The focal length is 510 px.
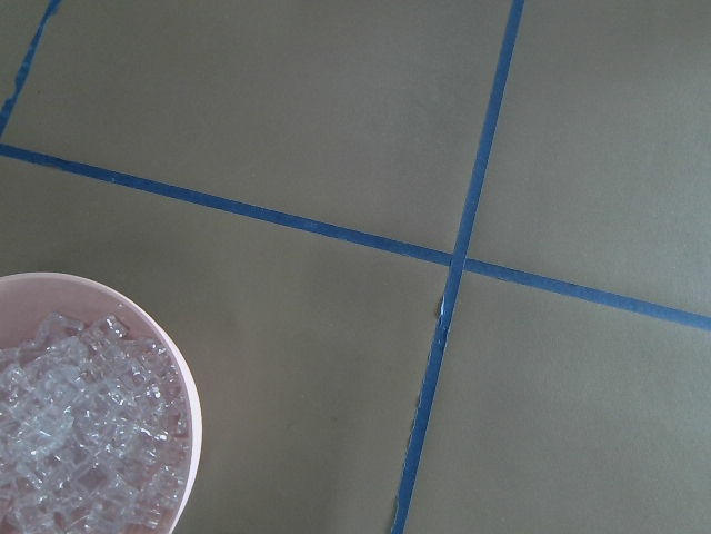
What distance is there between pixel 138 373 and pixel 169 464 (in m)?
0.064

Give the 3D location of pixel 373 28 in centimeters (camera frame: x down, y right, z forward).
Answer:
(-20.7, 1.5, 44.8)

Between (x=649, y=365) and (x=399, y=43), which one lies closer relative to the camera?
(x=649, y=365)

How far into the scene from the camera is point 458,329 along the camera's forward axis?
393 mm

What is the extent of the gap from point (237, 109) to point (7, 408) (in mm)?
279

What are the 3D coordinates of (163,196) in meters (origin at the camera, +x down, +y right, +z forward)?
(-0.056, -0.158, 0.420)

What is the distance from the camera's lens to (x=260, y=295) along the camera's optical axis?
1.318ft

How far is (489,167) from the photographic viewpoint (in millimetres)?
419

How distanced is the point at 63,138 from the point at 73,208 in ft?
0.210

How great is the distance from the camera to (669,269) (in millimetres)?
399

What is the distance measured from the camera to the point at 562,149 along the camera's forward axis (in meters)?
0.421

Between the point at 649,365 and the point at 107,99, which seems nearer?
the point at 649,365

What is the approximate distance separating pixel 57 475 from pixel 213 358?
0.123 metres

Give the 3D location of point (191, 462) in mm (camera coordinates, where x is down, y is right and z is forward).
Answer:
(110, -92, 287)

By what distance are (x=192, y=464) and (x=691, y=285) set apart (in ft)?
1.261

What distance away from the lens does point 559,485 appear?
369 mm

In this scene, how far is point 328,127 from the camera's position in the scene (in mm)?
430

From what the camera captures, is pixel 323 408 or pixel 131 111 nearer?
pixel 323 408

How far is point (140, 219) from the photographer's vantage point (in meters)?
0.417

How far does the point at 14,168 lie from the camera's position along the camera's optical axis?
42.8cm

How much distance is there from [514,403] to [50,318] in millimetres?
337
